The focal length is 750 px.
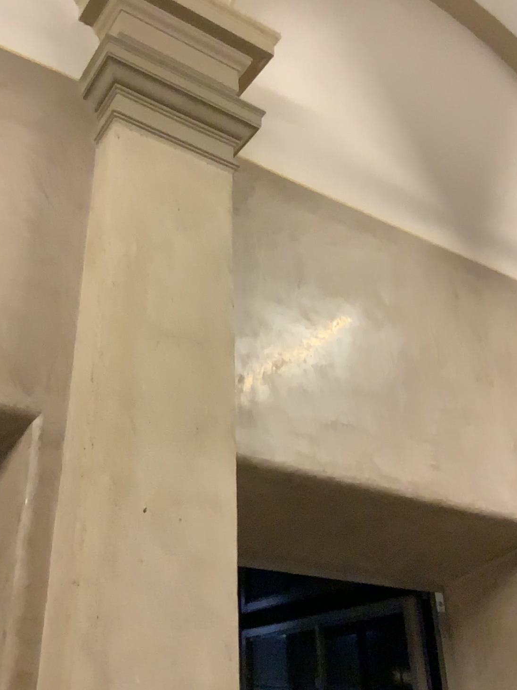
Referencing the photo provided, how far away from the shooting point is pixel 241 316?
3.04m

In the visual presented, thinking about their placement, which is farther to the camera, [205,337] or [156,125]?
[156,125]

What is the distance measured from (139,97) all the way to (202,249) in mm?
681

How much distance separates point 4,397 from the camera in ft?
7.57

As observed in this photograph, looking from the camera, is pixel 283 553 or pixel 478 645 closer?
pixel 283 553

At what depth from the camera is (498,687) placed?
3532 millimetres

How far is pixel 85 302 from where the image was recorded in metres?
2.53

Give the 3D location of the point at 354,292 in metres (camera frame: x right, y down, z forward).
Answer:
(0.45, -0.25, 3.54)

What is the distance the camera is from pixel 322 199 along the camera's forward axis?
371cm

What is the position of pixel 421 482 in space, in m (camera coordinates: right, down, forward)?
(0.70, 0.59, 3.26)

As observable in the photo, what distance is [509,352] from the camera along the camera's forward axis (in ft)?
13.3

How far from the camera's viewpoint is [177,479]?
234 centimetres

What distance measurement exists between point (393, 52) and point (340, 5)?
1.49 feet

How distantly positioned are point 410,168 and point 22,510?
3.05 m

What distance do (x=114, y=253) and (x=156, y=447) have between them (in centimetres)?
73

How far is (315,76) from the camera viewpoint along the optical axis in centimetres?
417

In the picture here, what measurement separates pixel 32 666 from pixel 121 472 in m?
0.56

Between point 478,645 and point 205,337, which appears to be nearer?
point 205,337

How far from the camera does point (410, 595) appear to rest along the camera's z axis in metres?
3.79

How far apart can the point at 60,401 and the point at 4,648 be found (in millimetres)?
718

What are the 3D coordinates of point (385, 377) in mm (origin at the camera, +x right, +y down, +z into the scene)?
(576, 143, 3417)

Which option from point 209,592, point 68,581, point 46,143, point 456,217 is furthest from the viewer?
point 456,217

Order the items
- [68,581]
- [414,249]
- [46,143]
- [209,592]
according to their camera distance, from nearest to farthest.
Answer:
[68,581], [209,592], [46,143], [414,249]
